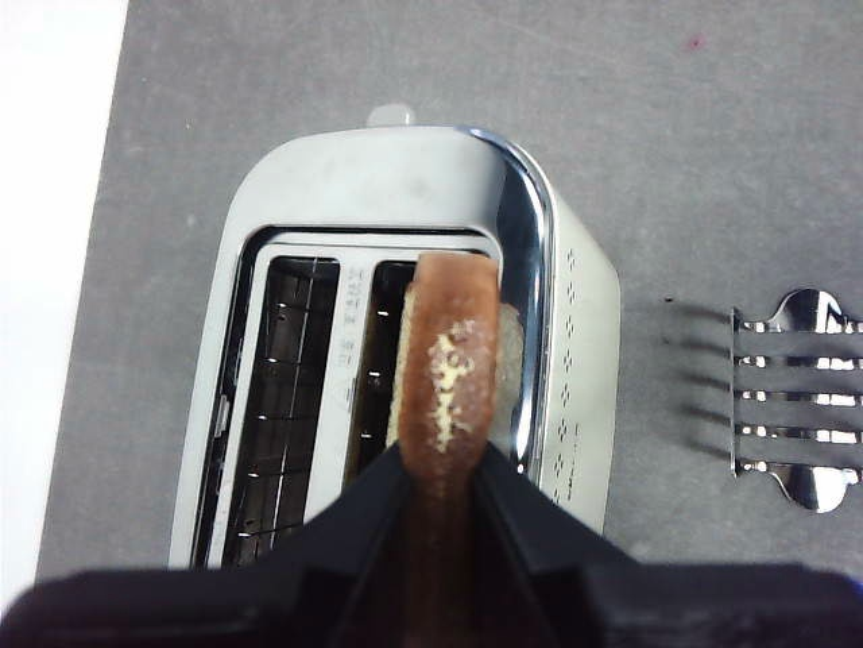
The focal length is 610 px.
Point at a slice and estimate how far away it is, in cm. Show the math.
Pixel: (447, 366)
Edges: (400, 448), (482, 453)
Size in the image = √((482 - 400)² + (453 - 448)²) = 82 px
True size ≈ 1.4 cm
Distance from the camera = focal length · true size / size in the image = 610 · 1.4 / 82 = 10.4 cm
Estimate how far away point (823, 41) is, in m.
0.345
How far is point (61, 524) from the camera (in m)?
0.564
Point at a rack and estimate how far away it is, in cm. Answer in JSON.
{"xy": [797, 400], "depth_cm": 33.1}
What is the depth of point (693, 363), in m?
0.356
